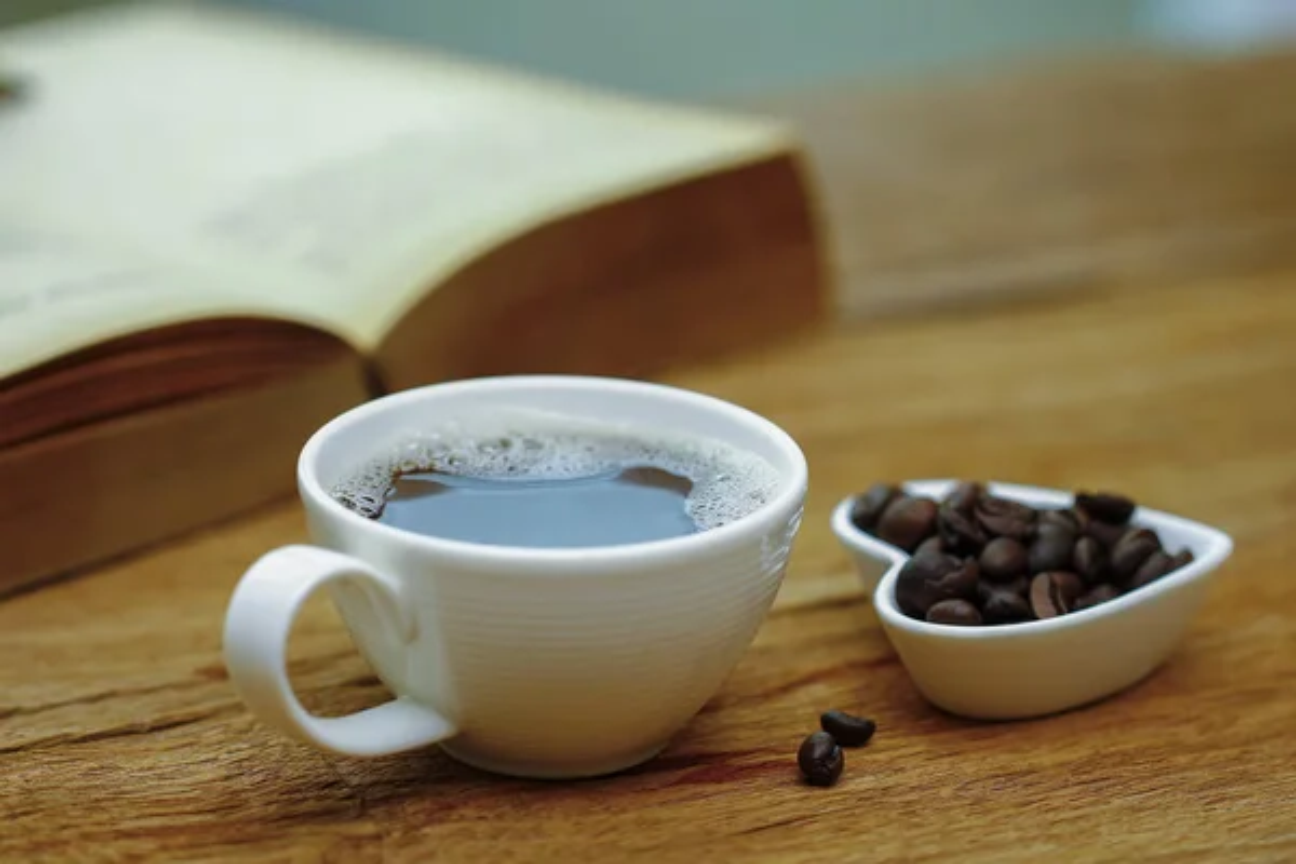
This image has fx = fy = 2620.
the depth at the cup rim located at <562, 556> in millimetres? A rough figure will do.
444 mm

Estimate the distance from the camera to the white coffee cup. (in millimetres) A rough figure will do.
447 mm

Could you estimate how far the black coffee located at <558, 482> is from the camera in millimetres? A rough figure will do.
498 mm

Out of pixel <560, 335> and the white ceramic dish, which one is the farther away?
pixel <560, 335>

